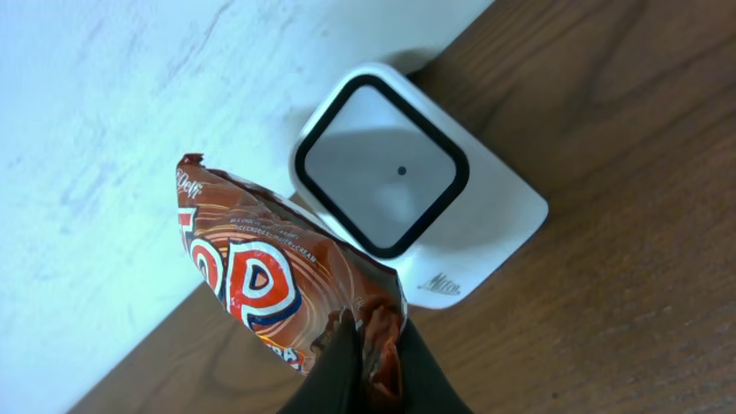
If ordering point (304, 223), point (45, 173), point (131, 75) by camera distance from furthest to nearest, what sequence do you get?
point (45, 173) → point (131, 75) → point (304, 223)

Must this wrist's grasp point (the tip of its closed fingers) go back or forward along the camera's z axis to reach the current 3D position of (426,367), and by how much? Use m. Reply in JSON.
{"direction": "back", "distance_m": 0.028}

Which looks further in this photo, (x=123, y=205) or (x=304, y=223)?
(x=123, y=205)

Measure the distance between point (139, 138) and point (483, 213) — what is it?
0.708 ft

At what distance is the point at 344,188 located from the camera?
0.646 feet

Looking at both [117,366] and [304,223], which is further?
[117,366]

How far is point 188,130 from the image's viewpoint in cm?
24.8

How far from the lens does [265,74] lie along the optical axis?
23.7 centimetres

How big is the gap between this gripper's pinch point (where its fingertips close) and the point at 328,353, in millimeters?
23

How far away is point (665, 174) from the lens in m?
0.188

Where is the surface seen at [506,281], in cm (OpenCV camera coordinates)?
(8.1, 4.4, 22.2)

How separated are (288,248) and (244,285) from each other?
2.1 cm

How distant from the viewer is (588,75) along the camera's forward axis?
0.219 m

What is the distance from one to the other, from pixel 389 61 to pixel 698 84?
0.585ft

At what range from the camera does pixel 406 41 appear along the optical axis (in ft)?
0.852

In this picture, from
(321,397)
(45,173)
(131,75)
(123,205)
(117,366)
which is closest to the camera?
(321,397)

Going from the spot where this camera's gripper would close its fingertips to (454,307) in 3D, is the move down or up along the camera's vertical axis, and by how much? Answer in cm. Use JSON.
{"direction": "down", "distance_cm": 3.0}

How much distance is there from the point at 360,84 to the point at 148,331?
0.439 meters

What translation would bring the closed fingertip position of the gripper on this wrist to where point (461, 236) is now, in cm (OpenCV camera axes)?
(4.4, -2.0, 8.2)

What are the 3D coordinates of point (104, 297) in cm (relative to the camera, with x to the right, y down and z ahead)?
(-26.3, 8.9, 36.5)

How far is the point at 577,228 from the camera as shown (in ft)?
0.676

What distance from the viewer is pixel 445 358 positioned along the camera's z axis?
235 millimetres

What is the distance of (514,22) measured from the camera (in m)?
0.252

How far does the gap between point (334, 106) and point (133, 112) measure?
12.2 cm

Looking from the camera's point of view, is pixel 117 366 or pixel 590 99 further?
pixel 117 366

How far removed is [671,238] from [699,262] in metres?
0.015

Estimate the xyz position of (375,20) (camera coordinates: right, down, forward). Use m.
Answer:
(0.003, -0.119, 0.236)
